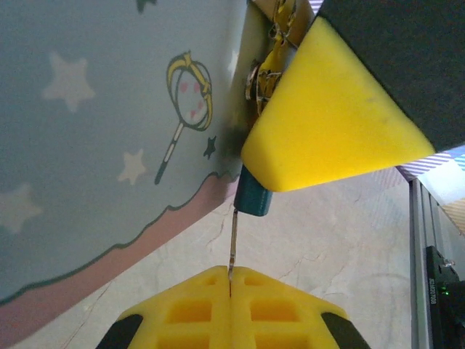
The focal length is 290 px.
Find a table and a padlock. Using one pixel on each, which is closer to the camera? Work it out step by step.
Table: at (327, 240), depth ≈ 29.4 cm
Padlock: at (253, 198), depth ≈ 7.9 cm
Comparison: 7.9 < 29.4
Closer: padlock
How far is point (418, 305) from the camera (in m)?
0.344
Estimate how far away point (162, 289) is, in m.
0.166
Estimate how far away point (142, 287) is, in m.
0.160
